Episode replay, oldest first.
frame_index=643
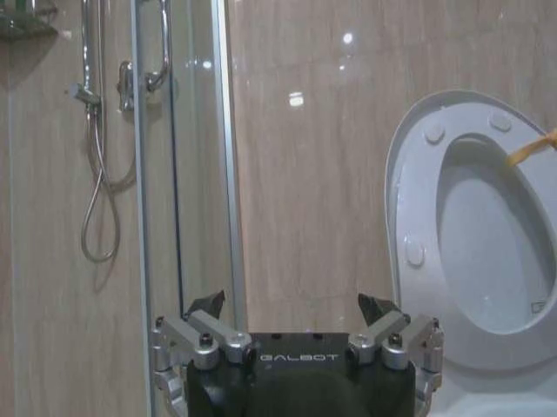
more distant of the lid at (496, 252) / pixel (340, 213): pixel (340, 213)
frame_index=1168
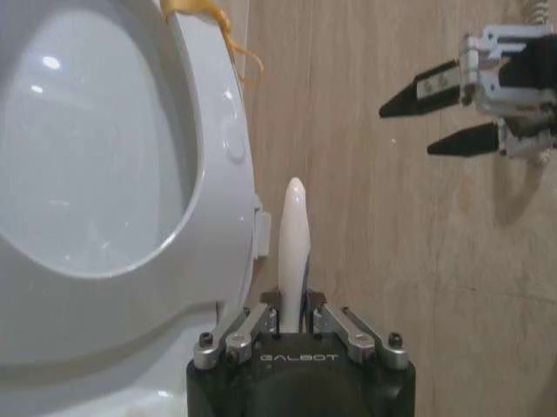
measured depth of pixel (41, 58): 28.5 cm
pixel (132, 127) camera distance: 34.8 cm
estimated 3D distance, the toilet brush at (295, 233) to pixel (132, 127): 26.9 cm
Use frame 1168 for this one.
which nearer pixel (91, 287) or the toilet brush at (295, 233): the toilet brush at (295, 233)
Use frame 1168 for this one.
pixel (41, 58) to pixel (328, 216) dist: 55.8 cm
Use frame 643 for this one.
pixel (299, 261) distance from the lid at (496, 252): 51.3 cm
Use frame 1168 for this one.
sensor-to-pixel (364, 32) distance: 66.6 cm
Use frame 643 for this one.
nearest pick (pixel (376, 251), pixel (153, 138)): pixel (153, 138)
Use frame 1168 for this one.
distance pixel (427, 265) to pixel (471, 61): 42.8 cm
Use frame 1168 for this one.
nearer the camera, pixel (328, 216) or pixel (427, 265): pixel (427, 265)
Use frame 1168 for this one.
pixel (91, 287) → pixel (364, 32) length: 66.9 cm
